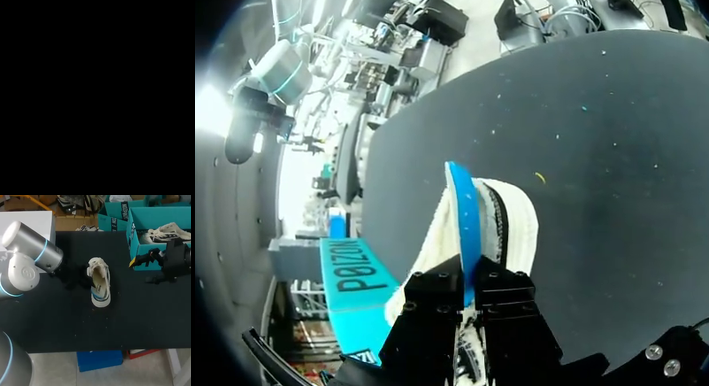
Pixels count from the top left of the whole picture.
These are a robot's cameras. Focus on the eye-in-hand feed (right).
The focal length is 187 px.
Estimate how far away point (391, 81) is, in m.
1.887
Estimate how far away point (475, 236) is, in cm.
9.7
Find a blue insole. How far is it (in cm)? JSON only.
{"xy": [461, 206], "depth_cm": 9.9}
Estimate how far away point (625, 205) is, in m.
0.096
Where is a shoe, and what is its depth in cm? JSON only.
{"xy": [521, 231], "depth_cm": 11.7}
